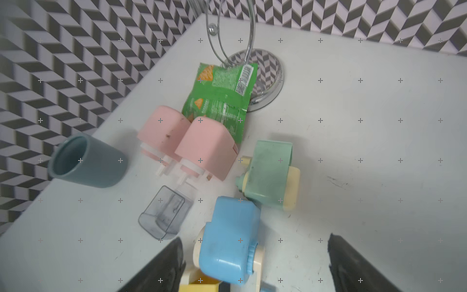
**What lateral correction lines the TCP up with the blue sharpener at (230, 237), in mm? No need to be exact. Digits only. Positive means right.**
-19

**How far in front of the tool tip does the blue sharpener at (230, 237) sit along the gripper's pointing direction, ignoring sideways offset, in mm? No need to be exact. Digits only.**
64

